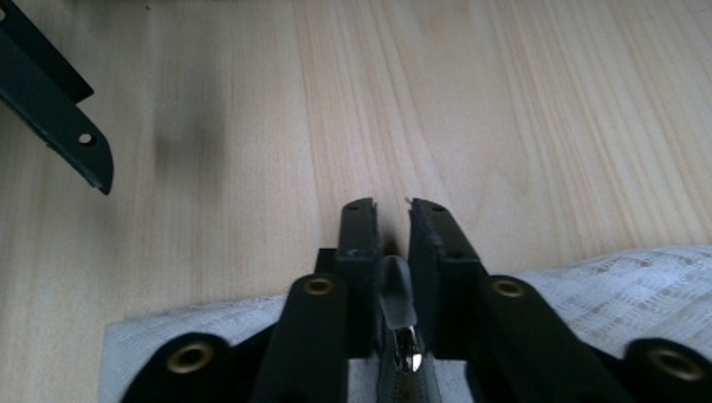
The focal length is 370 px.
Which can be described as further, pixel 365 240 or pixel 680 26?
pixel 680 26

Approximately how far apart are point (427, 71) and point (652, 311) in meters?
0.106

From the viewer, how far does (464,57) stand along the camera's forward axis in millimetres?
138

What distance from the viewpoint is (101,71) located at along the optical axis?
0.125 meters

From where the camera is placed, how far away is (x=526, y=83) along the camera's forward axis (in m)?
0.137

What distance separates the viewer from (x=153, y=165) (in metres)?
0.116

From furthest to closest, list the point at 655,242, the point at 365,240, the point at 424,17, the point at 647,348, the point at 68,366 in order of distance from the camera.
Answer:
the point at 424,17 > the point at 655,242 > the point at 68,366 > the point at 365,240 > the point at 647,348

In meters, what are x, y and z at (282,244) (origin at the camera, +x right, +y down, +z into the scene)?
(-0.022, 0.013, 0.111)

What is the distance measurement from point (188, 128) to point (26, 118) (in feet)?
0.173

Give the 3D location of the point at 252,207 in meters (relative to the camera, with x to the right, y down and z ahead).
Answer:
(-0.032, 0.001, 0.114)

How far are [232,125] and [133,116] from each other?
3.3 centimetres

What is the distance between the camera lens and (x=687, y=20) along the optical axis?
0.153 m

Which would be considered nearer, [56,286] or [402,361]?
[402,361]

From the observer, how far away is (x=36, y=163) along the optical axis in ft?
0.371

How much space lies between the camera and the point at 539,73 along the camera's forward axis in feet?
0.455

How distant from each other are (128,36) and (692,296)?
20.8cm

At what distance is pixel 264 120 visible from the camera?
4.88 inches

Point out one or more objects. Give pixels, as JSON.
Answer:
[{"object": "mesh bag", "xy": [637, 284]}]
